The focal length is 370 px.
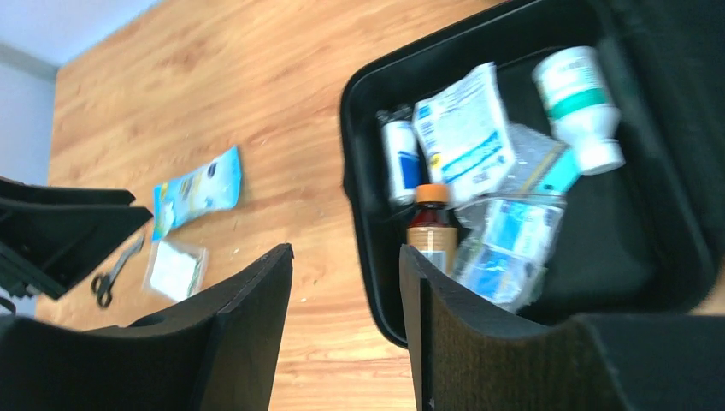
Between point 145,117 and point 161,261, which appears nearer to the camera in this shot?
point 161,261

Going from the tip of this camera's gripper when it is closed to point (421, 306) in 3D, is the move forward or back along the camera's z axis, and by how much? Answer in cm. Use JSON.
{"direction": "back", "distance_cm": 5.4}

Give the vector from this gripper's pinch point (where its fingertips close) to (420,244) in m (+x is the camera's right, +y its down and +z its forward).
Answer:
(0.059, 0.016, 0.175)

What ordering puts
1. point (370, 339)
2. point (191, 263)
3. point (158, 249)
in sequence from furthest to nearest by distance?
point (158, 249), point (191, 263), point (370, 339)

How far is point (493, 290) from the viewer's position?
28.1cm

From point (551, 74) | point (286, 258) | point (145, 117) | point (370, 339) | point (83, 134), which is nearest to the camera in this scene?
point (286, 258)

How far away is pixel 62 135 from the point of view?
0.762 metres

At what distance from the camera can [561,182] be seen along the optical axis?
0.312 m

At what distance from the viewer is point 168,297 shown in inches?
20.92

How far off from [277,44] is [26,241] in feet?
1.268

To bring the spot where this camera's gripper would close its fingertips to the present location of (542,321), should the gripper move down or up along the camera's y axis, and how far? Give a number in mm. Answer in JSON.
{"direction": "down", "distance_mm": 80}

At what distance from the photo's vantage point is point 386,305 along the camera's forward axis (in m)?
0.301

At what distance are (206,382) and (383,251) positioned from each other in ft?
0.872

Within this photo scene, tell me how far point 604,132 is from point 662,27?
76 millimetres

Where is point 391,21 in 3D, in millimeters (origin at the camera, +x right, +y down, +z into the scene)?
(38, -218, 440)

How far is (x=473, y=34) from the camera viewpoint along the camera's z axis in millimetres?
310

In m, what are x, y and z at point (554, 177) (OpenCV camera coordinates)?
(0.168, -0.022, 0.315)

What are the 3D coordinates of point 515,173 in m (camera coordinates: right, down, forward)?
(0.137, -0.027, 0.323)

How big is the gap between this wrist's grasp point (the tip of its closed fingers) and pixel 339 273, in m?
0.273

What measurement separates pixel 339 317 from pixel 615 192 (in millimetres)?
289

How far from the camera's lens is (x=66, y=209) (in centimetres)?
25.7

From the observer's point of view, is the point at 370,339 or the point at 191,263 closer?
the point at 370,339

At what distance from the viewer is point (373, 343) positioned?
384 mm

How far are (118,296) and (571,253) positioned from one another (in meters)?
0.642

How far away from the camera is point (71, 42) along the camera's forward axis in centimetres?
77.7

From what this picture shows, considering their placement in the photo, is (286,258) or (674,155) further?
(674,155)

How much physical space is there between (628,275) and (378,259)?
0.658ft
